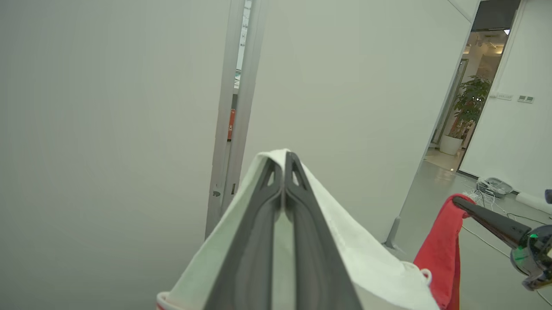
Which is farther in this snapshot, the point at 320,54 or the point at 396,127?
the point at 396,127

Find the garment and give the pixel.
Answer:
(367, 258)

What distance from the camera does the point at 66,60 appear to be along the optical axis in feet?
1.172

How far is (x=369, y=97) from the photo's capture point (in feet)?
2.408

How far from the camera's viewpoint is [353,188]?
0.865 metres

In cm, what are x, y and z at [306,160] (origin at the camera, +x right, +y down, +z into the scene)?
(10.1, 4.2, 69.9)

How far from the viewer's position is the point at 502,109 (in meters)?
2.732

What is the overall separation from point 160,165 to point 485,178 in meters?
3.909

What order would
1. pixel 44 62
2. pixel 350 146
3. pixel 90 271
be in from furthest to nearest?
pixel 350 146 > pixel 90 271 > pixel 44 62

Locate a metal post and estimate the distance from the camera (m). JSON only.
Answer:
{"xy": [245, 92], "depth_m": 0.533}

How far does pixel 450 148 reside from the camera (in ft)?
12.346

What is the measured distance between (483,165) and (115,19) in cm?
410.9

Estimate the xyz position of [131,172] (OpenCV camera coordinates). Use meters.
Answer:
(-0.324, 0.056, 0.465)

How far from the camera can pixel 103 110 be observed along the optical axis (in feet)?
1.331

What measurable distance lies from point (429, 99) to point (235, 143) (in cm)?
86.1

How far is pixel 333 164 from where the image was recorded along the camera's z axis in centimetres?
76.5

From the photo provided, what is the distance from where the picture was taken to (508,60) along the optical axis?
267.0cm

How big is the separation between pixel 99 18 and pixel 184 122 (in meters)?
0.240

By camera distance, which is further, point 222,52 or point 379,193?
point 379,193

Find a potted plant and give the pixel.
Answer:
(468, 108)
